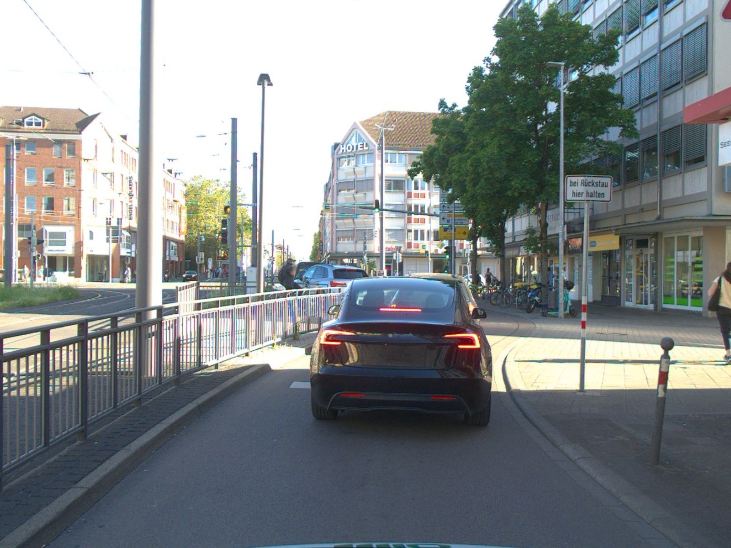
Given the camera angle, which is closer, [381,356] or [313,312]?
[381,356]

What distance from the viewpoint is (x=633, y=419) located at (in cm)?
760

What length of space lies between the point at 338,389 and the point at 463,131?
93.6 feet

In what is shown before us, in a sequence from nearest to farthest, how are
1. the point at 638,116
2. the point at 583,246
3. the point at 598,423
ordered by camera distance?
the point at 598,423, the point at 638,116, the point at 583,246

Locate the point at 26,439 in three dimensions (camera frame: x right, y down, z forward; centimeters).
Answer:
(-223, 104, 482)

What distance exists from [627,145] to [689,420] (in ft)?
89.0

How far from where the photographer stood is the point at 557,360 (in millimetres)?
12817

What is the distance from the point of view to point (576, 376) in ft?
35.3

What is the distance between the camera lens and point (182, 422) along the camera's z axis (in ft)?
22.7

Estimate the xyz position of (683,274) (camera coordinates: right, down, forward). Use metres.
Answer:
(12.59, 0.00, 29.40)

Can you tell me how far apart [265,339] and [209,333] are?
2605 mm

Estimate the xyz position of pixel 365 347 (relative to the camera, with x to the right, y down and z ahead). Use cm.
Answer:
(0, 65, 690)

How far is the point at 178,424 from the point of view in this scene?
269 inches

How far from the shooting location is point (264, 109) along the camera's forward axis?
1285 centimetres

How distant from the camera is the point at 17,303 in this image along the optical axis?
26.2 m

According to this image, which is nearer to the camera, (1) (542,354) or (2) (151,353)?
(2) (151,353)

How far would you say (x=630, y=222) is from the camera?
1283 inches

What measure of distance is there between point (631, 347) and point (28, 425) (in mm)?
12990

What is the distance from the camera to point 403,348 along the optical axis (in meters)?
6.86

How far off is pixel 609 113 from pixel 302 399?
2409cm

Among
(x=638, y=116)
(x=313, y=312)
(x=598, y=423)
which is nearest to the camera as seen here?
(x=598, y=423)

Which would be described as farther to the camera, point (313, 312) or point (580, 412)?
point (313, 312)

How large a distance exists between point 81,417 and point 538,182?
25919mm
